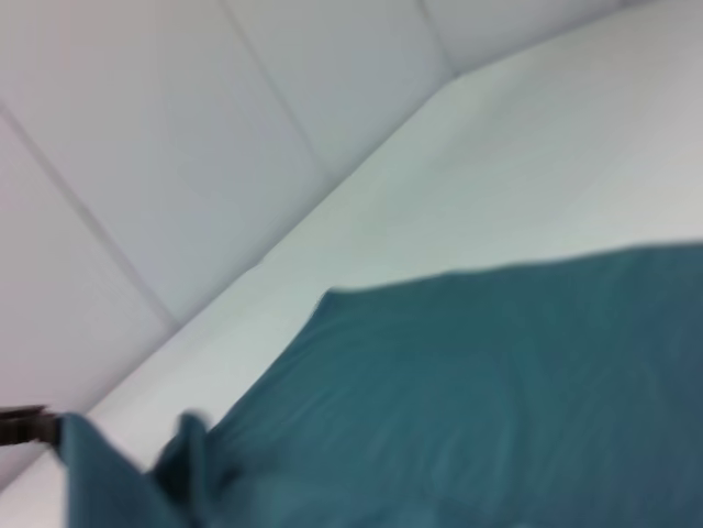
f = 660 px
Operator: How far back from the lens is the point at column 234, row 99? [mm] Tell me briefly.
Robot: From the viewpoint of this photo, the point at column 234, row 99 is 1077mm away.
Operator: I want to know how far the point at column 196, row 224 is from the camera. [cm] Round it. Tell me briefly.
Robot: Relative to the camera, the point at column 196, row 224 sits at a depth of 104cm.
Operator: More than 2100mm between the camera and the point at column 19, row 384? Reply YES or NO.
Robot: NO
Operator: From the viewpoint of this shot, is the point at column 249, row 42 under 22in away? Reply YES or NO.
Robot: NO
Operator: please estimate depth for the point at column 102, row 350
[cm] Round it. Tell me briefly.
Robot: Along the camera's viewing axis, the point at column 102, row 350 is 95cm out.
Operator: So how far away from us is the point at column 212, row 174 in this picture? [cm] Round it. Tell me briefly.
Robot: The z-distance from the camera to the point at column 212, row 174 is 105cm.
